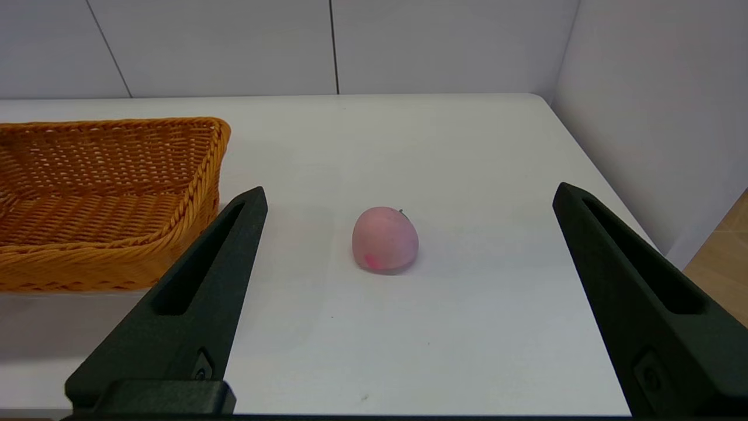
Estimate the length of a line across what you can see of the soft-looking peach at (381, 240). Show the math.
True size ≈ 6.2 cm
Edge pixels: (352, 240), (418, 240)
Size in the image = 418 − 352 = 66 px
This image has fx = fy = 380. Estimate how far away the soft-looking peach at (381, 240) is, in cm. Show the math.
Distance = focal length × true size / size in the image = 380 × 6.2 / 66 = 35.7 cm
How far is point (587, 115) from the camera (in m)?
0.555
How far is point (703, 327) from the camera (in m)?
0.072
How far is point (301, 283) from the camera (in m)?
0.349
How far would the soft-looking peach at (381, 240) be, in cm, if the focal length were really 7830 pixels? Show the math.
Distance = focal length × true size / size in the image = 7830 × 6.2 / 66 = 735.5 cm
